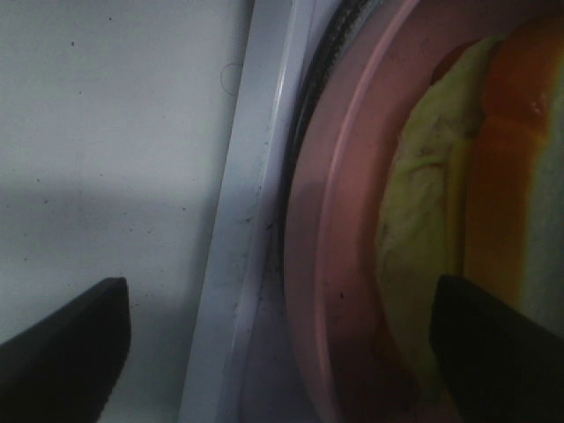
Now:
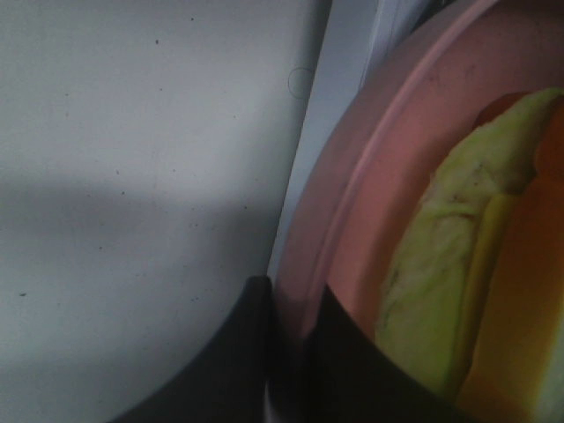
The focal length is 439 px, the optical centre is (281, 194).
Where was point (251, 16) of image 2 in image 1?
[175, 12]
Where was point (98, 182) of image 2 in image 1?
[17, 192]
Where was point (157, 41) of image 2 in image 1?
[73, 43]
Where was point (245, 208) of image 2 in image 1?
[183, 210]
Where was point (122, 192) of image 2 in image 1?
[46, 200]
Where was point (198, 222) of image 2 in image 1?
[132, 227]
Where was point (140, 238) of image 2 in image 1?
[69, 247]
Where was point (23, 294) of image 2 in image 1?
out of view
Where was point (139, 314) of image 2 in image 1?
hidden
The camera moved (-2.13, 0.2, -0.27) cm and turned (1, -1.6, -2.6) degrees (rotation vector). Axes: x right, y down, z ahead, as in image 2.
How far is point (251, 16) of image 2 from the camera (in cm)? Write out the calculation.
Same point in image 1: (175, 12)
Lens distortion: small
Without the rotation = (175, 12) rotated by (-1, 1.6, 2.6) degrees = (197, 18)
Disparity in x = 197 − 251 = -54 px
Pixels from centre = 197 − 281 = -84 px
Depth = (focal length × move right − pixels from centre × move ahead) / disparity = (439 × (-2.13) − (-84) × (-0.27)) / (-54) = (-935.07 − 22.68) / (-54) = -957.75 / (-54) = 17.7 cm
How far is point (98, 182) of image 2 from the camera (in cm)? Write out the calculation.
Same point in image 1: (17, 192)
Lens distortion: small
Without the rotation = (17, 192) rotated by (-1, 1.6, 2.6) degrees = (34, 188)
Disparity in x = 34 − 98 = -64 px
Pixels from centre = 34 − 281 = -247 px
Depth = (focal length × move right − pixels from centre × move ahead) / disparity = (439 × (-2.13) − (-247) × (-0.27)) / (-64) = (-935.07 − 66.69) / (-64) = -1001.76 / (-64) = 15.7 cm
